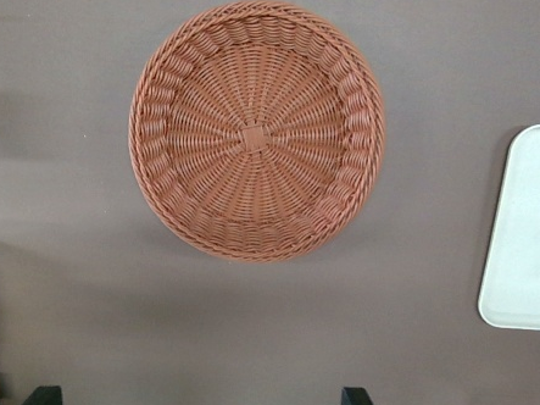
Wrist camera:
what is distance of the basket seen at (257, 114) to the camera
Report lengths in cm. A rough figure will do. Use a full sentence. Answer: The camera sees the basket seen at (257, 114) at a depth of 57 centimeters.
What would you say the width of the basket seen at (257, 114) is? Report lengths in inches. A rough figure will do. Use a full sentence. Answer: From the image, the width of the basket seen at (257, 114) is estimated at 11 inches.
